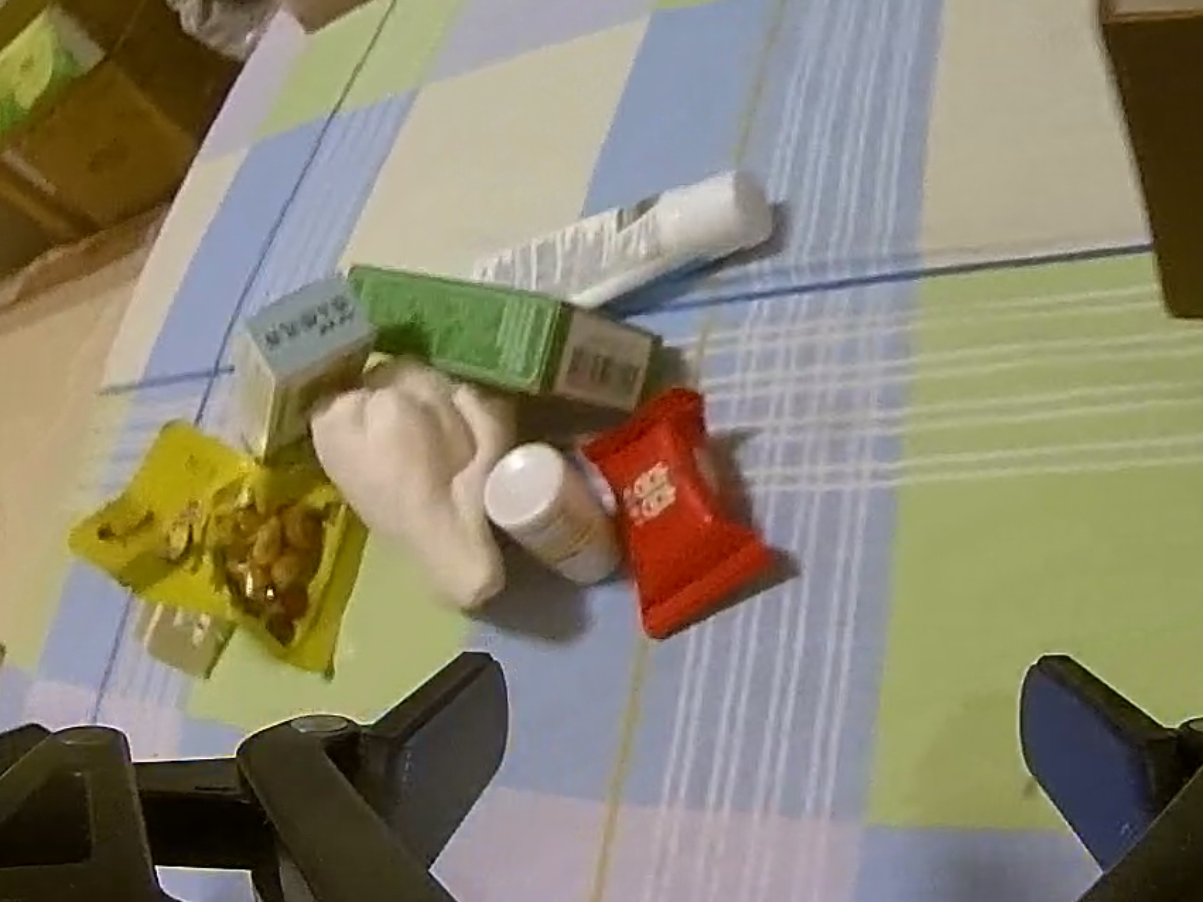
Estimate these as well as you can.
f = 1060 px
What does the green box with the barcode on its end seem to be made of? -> Thin cardboard
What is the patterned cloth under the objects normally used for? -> Covering a surface
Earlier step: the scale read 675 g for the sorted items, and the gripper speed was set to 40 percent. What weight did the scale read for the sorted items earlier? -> The scale read 675 g for the sorted items.
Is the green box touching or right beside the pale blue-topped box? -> Yes, it is
